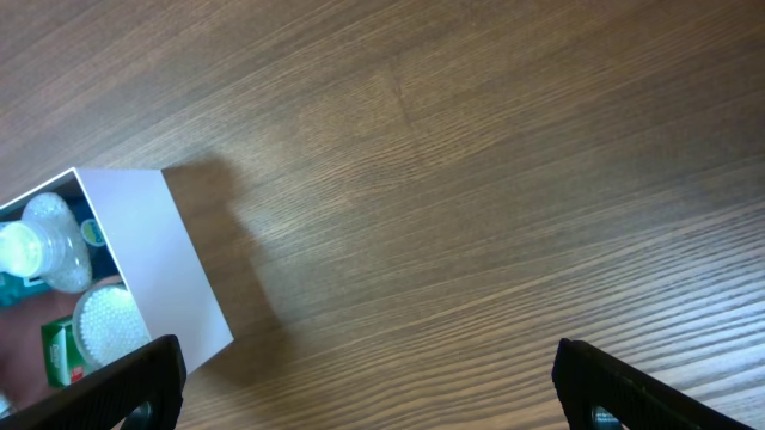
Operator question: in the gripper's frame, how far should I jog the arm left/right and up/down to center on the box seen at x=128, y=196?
223 millimeters to the left, then 56 millimeters down
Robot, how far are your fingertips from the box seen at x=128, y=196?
334 millimeters
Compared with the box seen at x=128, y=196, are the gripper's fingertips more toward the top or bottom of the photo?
bottom
